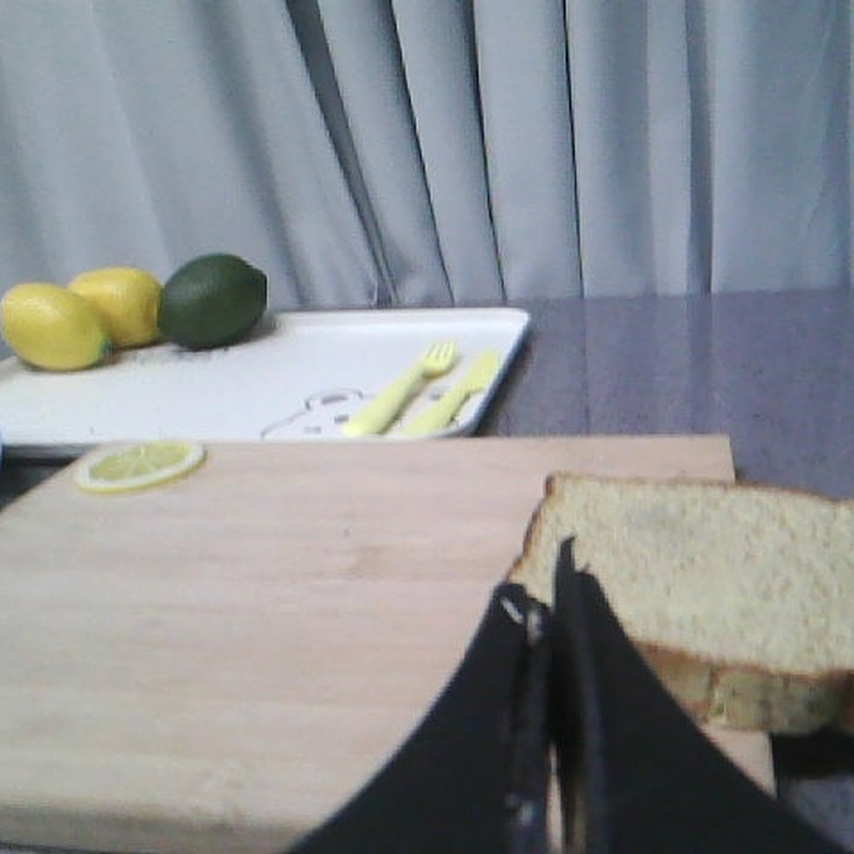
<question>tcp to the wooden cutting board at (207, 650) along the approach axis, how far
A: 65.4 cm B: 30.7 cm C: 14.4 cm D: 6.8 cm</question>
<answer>C</answer>
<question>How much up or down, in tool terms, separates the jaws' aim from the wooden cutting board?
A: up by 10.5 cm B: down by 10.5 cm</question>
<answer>B</answer>
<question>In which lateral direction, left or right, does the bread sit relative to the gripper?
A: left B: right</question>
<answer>B</answer>
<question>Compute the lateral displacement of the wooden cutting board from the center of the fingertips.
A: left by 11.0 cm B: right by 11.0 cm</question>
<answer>A</answer>
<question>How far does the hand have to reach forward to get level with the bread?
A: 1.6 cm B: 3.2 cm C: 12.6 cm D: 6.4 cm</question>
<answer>C</answer>
